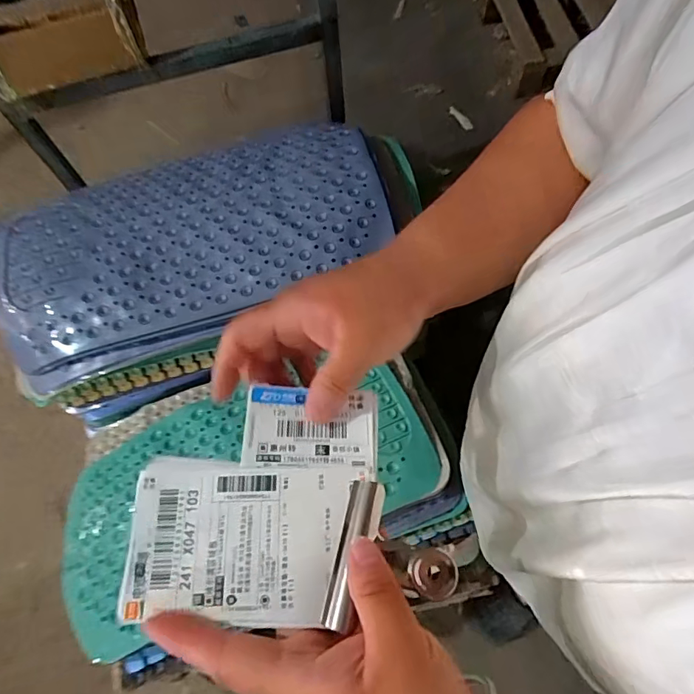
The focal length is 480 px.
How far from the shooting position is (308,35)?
105.5cm

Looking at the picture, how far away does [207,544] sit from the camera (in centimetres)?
26.0

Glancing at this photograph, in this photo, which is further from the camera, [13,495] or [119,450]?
[13,495]

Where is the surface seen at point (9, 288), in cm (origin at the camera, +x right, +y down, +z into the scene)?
(-65.0, -11.3, 92.7)

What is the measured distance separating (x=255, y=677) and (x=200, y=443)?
0.701m

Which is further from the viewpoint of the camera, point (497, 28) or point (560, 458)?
point (497, 28)

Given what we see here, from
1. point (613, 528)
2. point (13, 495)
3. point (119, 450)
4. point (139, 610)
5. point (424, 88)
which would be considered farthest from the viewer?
point (424, 88)

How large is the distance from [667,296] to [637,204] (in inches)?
1.75

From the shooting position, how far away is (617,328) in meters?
0.217

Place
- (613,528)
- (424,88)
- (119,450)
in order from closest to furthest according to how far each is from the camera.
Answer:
1. (613,528)
2. (119,450)
3. (424,88)

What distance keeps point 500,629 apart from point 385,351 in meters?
1.102

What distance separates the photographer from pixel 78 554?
2.769ft

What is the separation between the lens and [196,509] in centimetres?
26.7

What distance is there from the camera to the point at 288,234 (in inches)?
35.81

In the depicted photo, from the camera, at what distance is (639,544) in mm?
190

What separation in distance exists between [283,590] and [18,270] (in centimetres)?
94.8

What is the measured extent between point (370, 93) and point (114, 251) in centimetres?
128.3

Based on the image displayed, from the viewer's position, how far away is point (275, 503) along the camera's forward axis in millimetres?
269

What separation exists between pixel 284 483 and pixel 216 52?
1066 millimetres

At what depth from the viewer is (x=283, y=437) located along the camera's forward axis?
28.9 cm

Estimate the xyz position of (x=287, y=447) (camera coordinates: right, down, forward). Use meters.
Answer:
(-0.035, 0.060, 0.286)

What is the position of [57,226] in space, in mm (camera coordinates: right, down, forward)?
(-580, -242, 962)

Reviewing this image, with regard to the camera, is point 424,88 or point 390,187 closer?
point 390,187
